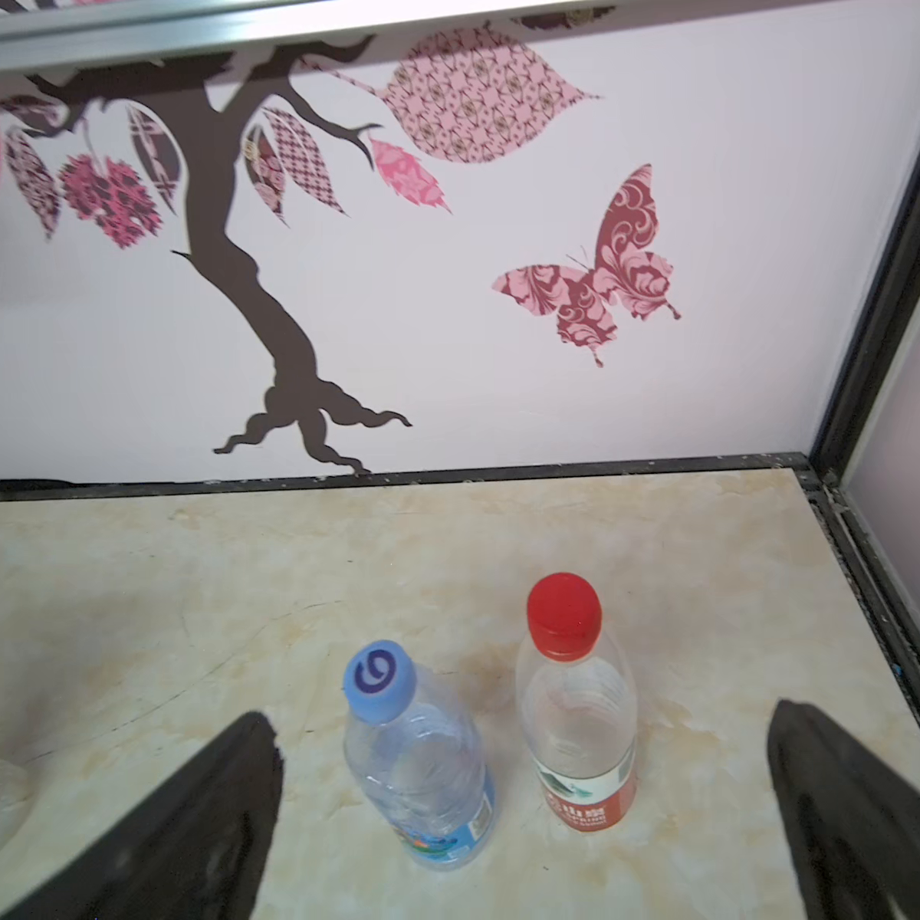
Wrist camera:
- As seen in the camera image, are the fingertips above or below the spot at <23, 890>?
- Above
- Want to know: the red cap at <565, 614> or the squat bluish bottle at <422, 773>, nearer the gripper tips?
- The red cap
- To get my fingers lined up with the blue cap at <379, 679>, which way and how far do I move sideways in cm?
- 6.8 centimetres left
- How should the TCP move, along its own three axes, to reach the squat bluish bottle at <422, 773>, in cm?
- 5.3 centimetres left, 16.2 centimetres down and 9.7 centimetres forward
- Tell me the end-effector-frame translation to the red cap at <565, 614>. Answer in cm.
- 1.5 centimetres right, 6.9 centimetres down and 10.1 centimetres forward
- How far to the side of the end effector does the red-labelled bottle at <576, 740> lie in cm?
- 2.4 centimetres right
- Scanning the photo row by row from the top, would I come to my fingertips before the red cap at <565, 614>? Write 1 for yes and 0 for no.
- 0
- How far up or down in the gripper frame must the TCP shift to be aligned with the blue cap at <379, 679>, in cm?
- 10.9 centimetres down
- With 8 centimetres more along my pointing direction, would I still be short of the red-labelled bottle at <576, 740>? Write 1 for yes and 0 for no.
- 1
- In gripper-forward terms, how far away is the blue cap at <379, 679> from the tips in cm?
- 10.4 centimetres
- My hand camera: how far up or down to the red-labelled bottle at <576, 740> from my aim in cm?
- 14.8 centimetres down
